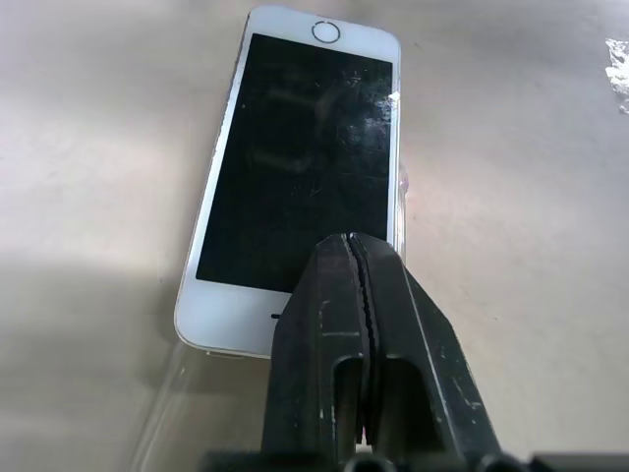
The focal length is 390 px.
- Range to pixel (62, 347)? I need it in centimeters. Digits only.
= 9.0
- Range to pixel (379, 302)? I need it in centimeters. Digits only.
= 6.6
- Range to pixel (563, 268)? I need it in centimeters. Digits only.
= 11.9
